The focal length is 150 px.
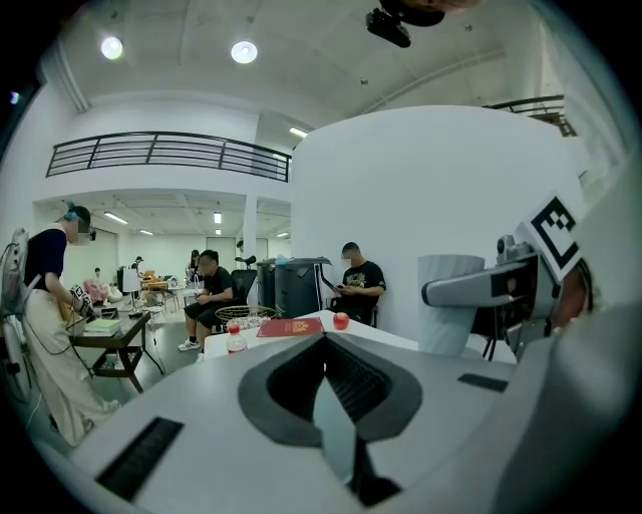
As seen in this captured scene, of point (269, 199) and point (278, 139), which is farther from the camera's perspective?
point (278, 139)

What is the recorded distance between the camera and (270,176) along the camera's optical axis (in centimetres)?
318.9

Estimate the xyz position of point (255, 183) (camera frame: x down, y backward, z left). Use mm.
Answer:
(-1515, -2771, 1348)

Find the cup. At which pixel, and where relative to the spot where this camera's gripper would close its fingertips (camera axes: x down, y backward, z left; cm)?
[443, 328], offset (2.1, -1.4, -11.9)

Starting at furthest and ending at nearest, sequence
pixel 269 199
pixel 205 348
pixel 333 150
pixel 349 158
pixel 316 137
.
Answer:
pixel 269 199 → pixel 316 137 → pixel 333 150 → pixel 349 158 → pixel 205 348

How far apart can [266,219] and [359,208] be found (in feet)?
13.034

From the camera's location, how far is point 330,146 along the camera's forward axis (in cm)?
213.6

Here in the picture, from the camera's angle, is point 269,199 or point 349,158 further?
point 269,199

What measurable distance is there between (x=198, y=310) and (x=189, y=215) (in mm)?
3627

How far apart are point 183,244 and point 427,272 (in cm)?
754.4

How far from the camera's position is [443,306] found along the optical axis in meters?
0.113

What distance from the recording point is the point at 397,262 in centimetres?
139.3

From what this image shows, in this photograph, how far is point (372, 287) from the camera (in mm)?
1380

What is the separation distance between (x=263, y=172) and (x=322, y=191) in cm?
178.8

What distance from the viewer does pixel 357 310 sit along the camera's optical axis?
4.254 ft

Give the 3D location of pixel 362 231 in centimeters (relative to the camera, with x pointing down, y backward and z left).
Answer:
(-30.4, -172.6, -48.3)

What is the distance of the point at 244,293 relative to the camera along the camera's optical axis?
1750 millimetres

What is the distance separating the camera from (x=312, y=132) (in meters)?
2.548
